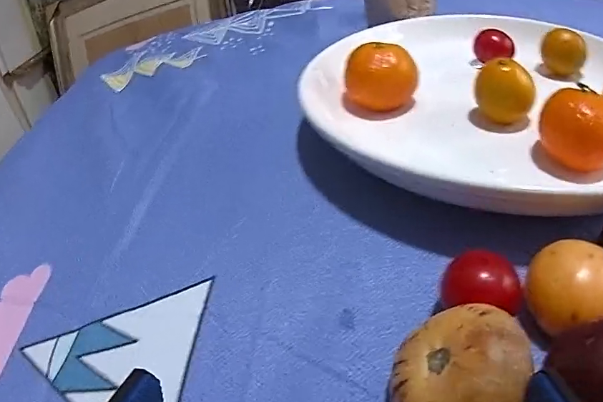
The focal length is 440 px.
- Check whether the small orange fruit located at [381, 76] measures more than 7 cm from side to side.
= No.
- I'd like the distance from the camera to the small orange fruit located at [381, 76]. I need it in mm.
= 244
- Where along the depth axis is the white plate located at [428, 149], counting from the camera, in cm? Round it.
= 23
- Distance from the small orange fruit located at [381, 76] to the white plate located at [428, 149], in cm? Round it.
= 5
